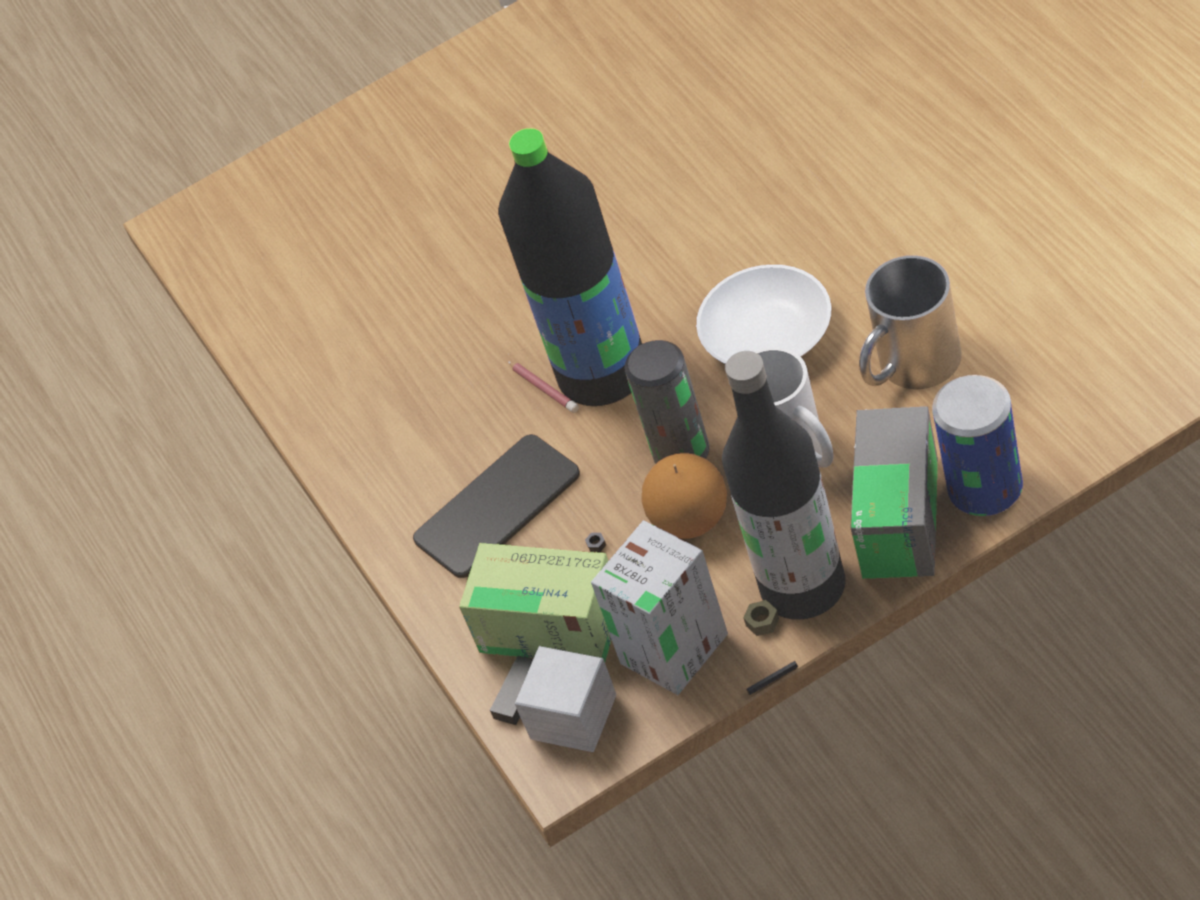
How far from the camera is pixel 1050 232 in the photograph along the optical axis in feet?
8.471

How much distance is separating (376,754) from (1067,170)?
4.274 ft

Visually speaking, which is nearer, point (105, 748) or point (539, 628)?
point (539, 628)

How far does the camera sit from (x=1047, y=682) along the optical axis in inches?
131.62

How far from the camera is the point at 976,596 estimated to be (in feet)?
11.291

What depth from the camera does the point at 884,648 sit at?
11.230ft

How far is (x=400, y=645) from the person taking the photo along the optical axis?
3.583 metres

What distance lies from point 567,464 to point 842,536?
272 mm

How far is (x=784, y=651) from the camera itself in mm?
2356

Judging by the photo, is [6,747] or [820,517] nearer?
[820,517]

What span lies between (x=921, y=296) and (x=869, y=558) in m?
0.283

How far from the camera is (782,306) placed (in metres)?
2.590

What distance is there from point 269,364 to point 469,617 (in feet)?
1.444

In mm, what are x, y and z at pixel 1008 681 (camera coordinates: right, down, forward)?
(498, 282, 3356)

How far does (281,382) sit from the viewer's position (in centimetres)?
267.1

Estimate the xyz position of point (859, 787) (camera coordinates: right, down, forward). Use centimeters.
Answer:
(31.2, 40.5, 330.8)

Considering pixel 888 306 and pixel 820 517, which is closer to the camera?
pixel 820 517

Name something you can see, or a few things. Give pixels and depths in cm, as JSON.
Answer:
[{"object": "mug", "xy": [911, 324], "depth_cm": 243.0}, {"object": "box", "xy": [660, 607], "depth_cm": 226.5}]
